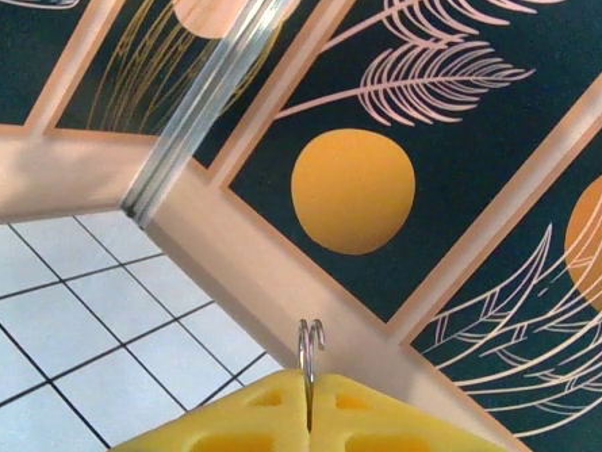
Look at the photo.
Camera-to-pixel column 360, row 121 range? [inches]
=> 29.0 in
Camera-to-pixel column 204, row 340 range? [inches]
=> 25.9 in
Camera-to-pixel column 129, row 298 range? [inches]
=> 24.9 in
Camera-to-pixel column 259, row 268 range? [inches]
=> 32.0 in
Camera-to-pixel column 154, row 356 range? [inches]
=> 22.8 in
